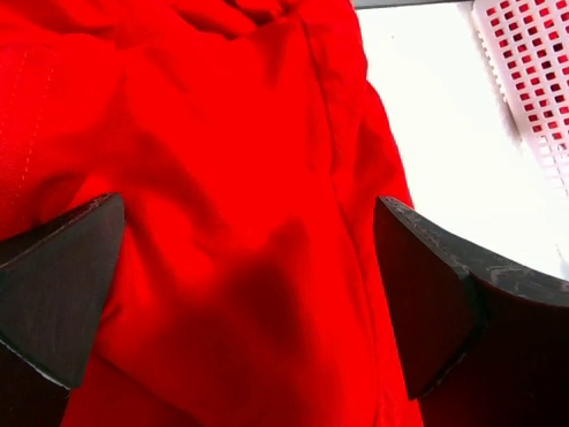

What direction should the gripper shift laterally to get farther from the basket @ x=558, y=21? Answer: left
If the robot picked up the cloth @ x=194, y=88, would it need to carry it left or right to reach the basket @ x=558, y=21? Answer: right
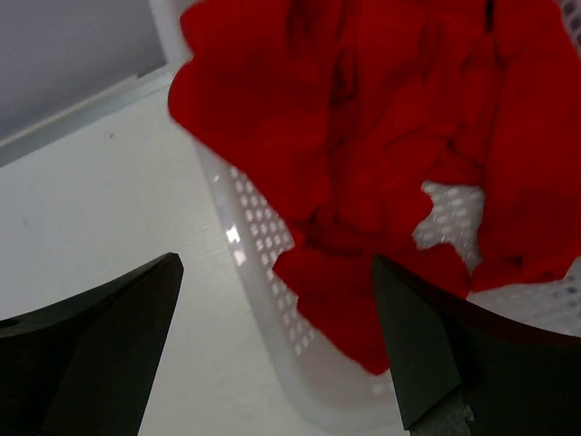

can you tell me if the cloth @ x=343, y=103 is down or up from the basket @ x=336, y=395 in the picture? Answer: up
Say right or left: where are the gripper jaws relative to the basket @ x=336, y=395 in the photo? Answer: left
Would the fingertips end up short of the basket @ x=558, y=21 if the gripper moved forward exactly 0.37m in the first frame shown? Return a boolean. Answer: False
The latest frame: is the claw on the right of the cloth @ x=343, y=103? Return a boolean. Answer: False
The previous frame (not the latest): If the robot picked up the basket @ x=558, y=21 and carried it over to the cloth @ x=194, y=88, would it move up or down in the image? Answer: down
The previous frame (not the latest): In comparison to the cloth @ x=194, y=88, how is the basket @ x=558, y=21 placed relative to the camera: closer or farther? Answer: farther
